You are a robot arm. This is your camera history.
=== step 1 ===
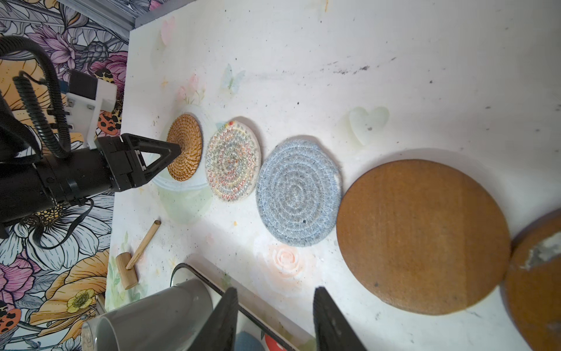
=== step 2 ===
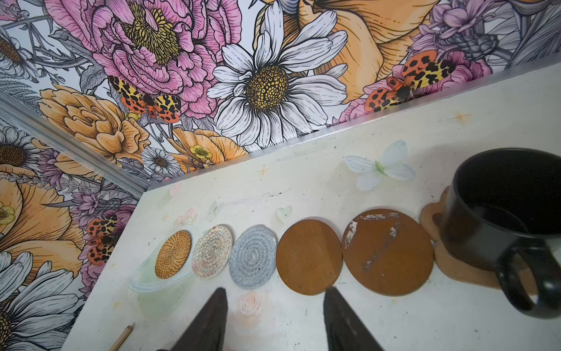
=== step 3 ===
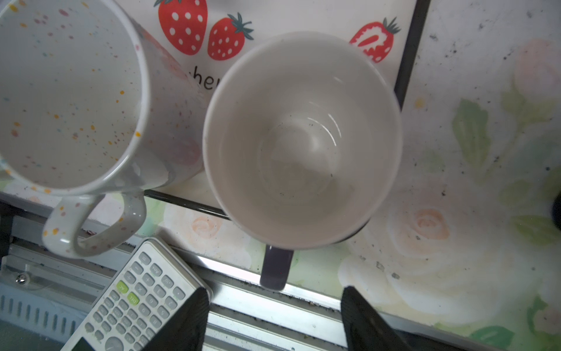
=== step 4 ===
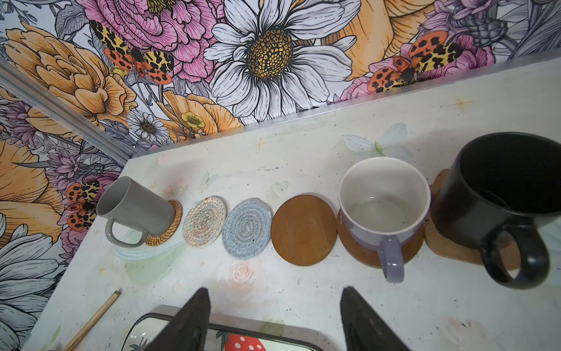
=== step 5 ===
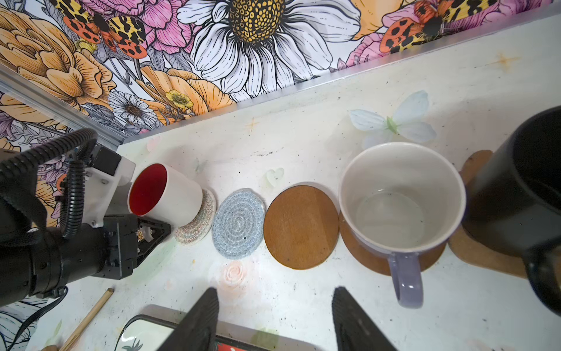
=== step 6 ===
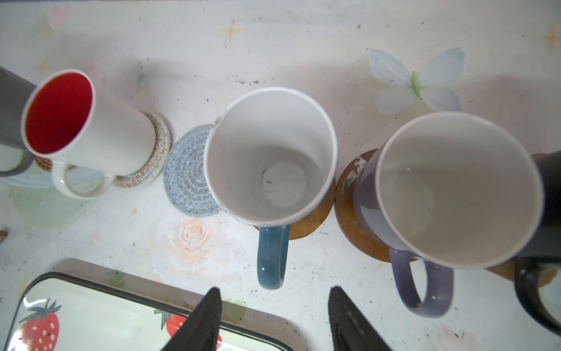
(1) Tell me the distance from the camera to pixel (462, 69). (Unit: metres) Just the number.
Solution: 0.224
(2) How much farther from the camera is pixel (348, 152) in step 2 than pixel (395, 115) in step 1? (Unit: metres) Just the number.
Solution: 0.225
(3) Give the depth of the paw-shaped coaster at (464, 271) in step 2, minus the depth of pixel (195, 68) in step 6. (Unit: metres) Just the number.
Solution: -0.057
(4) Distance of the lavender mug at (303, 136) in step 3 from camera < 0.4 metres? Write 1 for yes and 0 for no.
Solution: 1
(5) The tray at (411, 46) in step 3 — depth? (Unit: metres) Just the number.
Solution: 0.146
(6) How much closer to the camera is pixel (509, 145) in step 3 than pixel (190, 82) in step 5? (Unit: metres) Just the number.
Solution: 0.297
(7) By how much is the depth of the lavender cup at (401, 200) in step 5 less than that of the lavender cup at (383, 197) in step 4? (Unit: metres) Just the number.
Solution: 0.054
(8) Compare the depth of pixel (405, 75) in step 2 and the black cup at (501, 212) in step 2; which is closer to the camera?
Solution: black cup at (501, 212) in step 2
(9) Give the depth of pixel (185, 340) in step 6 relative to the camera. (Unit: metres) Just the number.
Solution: 0.063
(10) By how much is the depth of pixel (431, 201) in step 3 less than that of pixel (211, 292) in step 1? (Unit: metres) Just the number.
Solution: 0.126
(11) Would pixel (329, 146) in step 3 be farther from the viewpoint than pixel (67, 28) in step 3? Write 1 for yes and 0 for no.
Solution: 1
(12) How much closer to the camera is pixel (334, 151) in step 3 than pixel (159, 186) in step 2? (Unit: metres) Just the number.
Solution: 0.571
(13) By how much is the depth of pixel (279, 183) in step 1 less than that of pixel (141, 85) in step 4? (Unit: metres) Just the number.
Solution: 0.265
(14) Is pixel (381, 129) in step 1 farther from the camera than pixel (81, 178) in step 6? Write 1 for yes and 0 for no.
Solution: 0
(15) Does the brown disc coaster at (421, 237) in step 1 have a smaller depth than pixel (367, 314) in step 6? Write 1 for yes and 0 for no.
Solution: 1
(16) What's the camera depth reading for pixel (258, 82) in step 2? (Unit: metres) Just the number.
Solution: 0.413
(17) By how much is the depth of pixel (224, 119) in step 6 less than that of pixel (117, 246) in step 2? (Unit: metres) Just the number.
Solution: 0.491
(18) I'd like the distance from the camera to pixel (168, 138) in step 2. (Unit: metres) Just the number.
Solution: 0.567
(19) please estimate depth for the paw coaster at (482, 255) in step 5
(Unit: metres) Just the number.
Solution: 0.191
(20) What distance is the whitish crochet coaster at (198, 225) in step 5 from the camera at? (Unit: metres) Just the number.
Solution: 0.358
